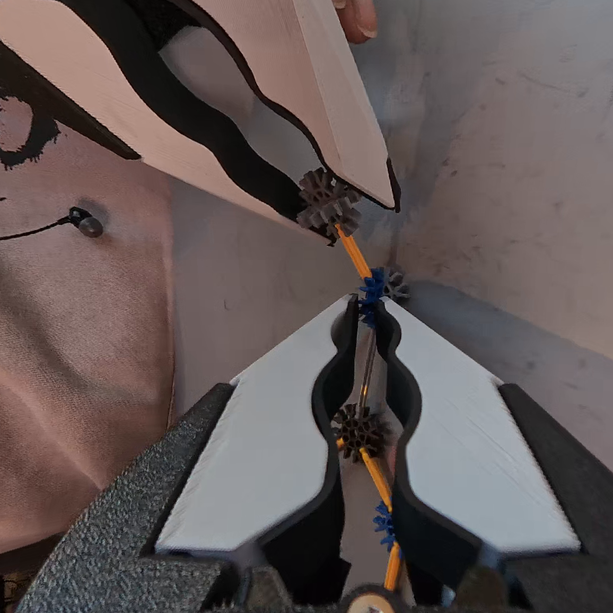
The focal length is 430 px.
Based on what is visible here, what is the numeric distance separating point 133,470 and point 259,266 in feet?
0.511

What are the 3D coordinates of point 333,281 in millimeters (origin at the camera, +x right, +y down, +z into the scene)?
(13, -9, 183)

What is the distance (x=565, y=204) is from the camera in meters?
0.110

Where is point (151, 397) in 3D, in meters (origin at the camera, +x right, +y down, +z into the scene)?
(-0.096, 0.061, 0.288)

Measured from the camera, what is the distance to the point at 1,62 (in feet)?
0.431

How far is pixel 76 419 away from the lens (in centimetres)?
26.7

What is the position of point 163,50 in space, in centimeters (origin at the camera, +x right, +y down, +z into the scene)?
(-4.0, -7.5, 14.4)

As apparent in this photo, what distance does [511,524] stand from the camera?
2.35 inches

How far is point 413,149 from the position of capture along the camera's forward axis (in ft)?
0.499

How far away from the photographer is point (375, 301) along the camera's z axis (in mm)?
144

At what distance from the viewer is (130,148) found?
0.140m

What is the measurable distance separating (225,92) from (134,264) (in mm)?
168

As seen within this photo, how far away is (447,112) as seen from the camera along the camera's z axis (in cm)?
14.1

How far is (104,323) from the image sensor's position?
28.5cm
